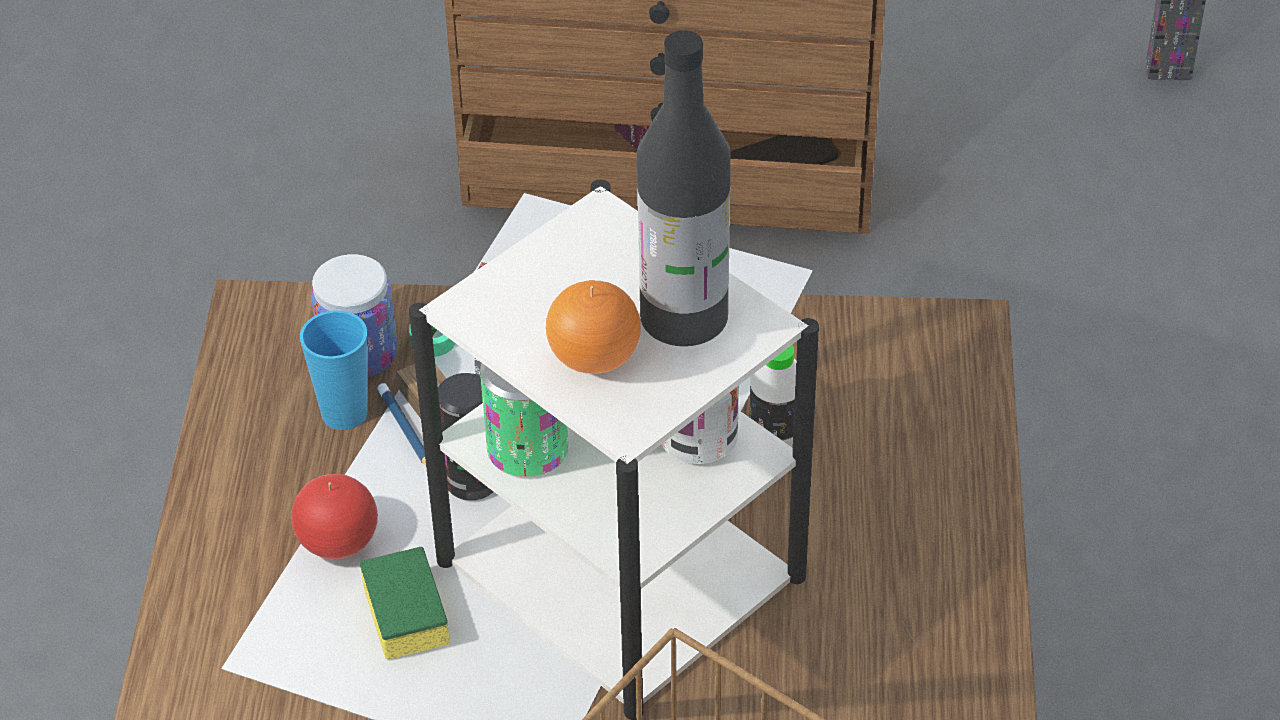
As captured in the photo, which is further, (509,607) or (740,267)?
(740,267)

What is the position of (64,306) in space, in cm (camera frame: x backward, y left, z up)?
(-367.9, 81.7, 7.6)

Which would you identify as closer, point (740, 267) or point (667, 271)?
point (667, 271)

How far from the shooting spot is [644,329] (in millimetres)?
2221

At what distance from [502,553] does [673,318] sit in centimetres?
40.5

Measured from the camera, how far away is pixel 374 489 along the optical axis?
255.2 cm

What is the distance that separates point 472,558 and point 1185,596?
3.879 ft

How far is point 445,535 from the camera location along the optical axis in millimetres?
2448

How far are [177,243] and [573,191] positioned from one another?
589mm

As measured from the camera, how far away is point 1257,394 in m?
3.530

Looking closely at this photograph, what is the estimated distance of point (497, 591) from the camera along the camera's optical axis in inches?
96.51

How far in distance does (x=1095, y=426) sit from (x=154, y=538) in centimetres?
126.0

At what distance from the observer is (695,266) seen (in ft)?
7.018

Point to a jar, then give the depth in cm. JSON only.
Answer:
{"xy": [361, 299], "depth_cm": 258.2}

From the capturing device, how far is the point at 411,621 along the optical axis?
239.2 centimetres

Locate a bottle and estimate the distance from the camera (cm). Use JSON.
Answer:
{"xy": [683, 207], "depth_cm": 209.0}

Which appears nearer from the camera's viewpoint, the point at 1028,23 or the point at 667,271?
the point at 667,271

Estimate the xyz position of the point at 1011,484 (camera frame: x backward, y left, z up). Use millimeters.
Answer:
(-2547, -365, -122)

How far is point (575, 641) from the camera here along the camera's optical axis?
240.9cm
